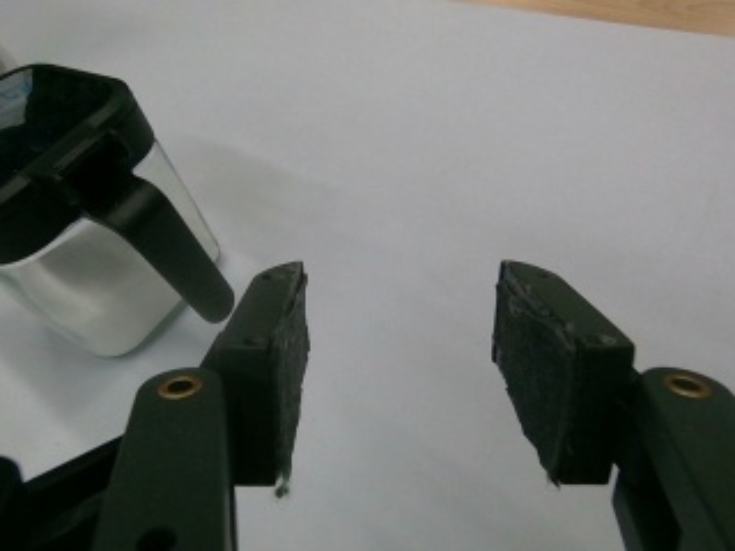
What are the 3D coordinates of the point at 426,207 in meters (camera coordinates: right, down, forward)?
(0.027, -0.031, 0.229)

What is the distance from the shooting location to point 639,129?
0.237 metres

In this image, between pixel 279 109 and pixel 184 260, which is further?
pixel 279 109

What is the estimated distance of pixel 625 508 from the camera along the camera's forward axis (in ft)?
0.221

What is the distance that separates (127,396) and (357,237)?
11.5 centimetres

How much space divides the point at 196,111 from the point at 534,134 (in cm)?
20.5

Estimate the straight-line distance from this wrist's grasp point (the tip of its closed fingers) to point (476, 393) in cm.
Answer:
7.5

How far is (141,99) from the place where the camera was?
0.334 metres

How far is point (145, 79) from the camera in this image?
35.1cm

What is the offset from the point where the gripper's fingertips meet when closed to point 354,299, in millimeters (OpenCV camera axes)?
(-13, 3, 92)

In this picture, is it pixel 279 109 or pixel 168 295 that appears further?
pixel 279 109

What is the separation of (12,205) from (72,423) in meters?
0.094

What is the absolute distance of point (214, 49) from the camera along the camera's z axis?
0.362 metres

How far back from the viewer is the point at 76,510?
0.061 m

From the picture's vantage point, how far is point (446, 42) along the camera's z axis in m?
0.314

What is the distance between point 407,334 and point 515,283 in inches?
4.04

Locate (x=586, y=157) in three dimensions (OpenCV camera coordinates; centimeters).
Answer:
(10.2, -5.5, 23.2)

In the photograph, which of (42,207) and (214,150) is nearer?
(42,207)

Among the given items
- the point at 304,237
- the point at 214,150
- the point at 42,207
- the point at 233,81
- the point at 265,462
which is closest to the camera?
the point at 265,462

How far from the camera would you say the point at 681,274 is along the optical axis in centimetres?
18.7

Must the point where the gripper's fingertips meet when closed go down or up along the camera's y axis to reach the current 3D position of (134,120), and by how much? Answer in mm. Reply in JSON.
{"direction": "up", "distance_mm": 58}

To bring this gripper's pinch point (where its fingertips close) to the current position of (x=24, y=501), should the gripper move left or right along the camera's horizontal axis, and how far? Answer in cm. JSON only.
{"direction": "left", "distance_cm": 4.7}

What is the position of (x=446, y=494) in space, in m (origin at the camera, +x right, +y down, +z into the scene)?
(0.024, 0.068, 0.154)

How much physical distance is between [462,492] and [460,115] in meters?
0.191

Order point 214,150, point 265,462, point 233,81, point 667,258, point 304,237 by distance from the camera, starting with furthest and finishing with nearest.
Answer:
point 233,81
point 214,150
point 304,237
point 667,258
point 265,462

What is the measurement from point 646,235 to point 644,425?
158 millimetres

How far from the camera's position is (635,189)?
215 mm
